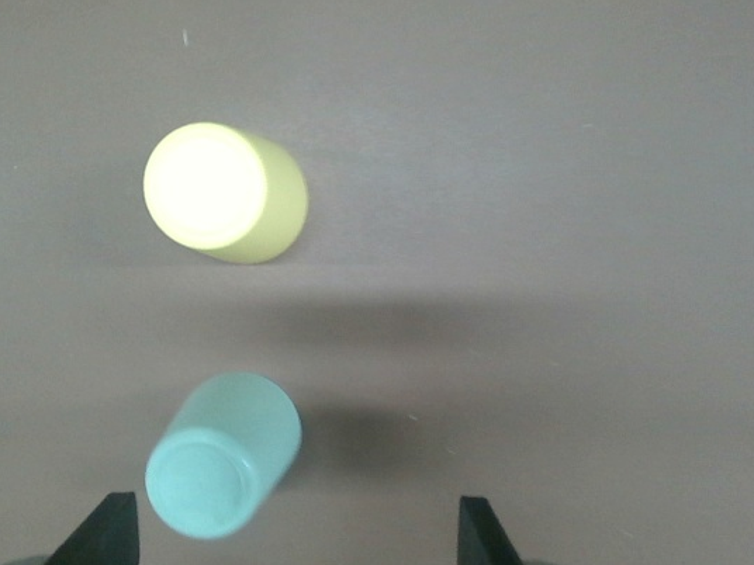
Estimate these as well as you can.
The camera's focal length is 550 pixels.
In top-left-origin pixel coordinates, is the y of the yellow cup near (x=225, y=190) minus the y of the blue cup near (x=231, y=442) negative or positive? Negative.
If the camera pans left, does the blue cup near (x=231, y=442) leave the frame later or earlier than whatever is at the centre right now? Later.
Imagine arms parked at each side of the frame. Which arm, right or left, would need to stretch more to reach the yellow cup near (x=225, y=190)? Right.
If a crop mistakenly cut the blue cup near (x=231, y=442) out of the photo, which half was removed, right or left? Left.
If only the right half of the picture were blacked out, would the yellow cup near (x=225, y=190) be mostly blacked out too? No.
